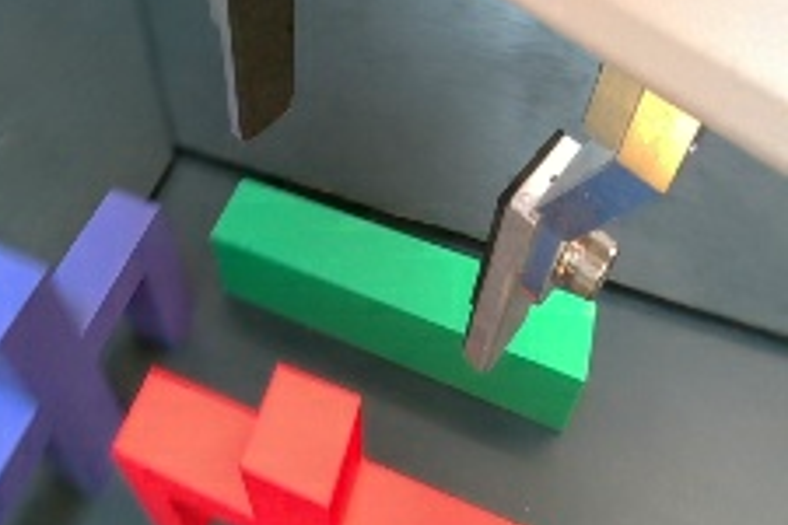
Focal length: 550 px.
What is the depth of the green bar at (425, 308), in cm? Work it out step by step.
Actual size: about 19.8 cm
Endpoints: (214, 228), (587, 371)
Size in pixels = sqrt((587 - 214)^2 + (371 - 228)^2) = 399 px
Depth = focal length * actual size / size in pixels = 550 * 19.8 / 399 = 27.3 cm
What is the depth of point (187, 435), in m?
0.212
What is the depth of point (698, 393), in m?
0.284
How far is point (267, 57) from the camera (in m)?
0.149
